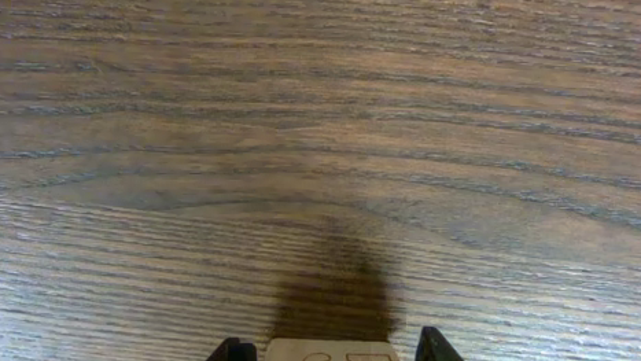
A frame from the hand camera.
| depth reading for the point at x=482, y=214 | 4.1 inches |
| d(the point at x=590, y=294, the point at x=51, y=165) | 5.2 inches |
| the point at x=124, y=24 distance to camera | 4.0 inches |
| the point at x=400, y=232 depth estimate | 4.1 inches |
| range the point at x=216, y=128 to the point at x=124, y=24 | 1.2 inches |
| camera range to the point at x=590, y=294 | 4.2 inches |
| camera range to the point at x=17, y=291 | 4.0 inches |
